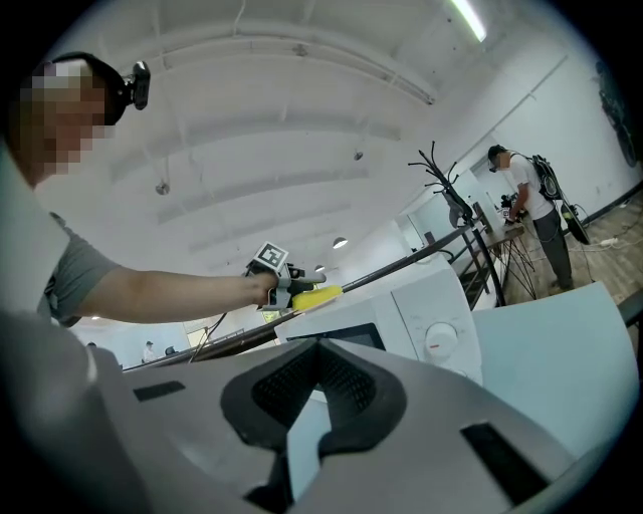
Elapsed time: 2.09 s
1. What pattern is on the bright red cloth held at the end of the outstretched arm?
The item there is yellow, not red
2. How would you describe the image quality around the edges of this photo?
The view has strong wide-angle distortion, and the corners fade to black.
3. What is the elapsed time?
2.09 s
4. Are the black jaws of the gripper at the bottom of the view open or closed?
Partly open, with the tips together or nearly so
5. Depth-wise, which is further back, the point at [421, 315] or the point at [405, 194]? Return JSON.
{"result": "point at [405, 194]"}
